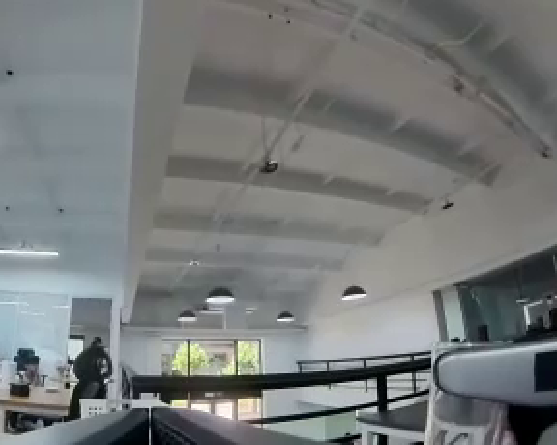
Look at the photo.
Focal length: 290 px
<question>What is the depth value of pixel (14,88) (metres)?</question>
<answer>2.08 m</answer>
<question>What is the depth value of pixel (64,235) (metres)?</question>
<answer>4.92 m</answer>
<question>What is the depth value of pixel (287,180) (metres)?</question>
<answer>4.83 m</answer>
